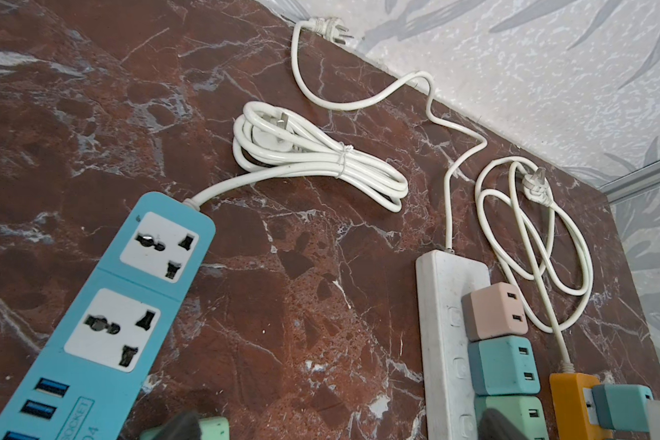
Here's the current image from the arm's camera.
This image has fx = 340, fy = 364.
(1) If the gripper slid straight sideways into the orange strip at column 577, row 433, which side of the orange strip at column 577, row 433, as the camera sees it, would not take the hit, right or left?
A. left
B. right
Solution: B
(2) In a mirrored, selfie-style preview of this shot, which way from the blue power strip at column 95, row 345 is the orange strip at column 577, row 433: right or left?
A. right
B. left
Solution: B
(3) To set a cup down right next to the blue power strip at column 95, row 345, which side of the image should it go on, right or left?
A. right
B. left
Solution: B
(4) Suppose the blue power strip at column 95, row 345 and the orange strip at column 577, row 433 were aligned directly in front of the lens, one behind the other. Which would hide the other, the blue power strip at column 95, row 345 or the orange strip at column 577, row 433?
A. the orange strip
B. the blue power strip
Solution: B
